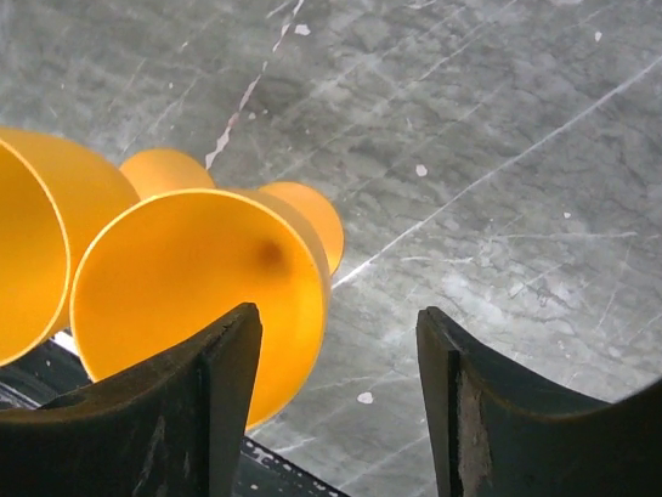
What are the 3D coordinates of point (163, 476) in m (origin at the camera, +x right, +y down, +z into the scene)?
(-0.027, 0.037, 0.078)

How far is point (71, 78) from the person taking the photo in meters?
0.31

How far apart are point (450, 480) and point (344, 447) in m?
0.26

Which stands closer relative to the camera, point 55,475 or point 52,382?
point 55,475

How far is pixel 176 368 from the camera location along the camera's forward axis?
9.1cm

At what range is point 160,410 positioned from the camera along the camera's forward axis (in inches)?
3.05

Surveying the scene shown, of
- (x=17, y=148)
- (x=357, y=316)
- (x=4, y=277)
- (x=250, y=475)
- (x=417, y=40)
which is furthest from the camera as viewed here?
(x=250, y=475)

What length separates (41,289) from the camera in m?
0.21

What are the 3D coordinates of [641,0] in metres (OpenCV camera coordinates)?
(0.183, -0.146, 0.271)

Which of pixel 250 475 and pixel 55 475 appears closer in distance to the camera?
pixel 55 475

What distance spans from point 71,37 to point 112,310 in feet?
0.72

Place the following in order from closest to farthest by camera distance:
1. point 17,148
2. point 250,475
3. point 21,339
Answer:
point 17,148 < point 21,339 < point 250,475

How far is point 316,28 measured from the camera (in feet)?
0.95

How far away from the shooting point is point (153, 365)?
0.315 feet

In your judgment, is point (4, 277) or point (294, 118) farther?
point (294, 118)

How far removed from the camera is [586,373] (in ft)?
1.03

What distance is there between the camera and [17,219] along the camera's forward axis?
219mm

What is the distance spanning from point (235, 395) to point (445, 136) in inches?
8.83

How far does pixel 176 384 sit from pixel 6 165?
0.16 metres

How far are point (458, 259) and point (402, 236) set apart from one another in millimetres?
40

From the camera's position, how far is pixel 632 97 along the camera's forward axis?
0.28 meters

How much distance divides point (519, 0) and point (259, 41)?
0.16 metres

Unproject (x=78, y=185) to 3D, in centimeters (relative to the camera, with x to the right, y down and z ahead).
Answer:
(-8.4, -2.1, 16.3)
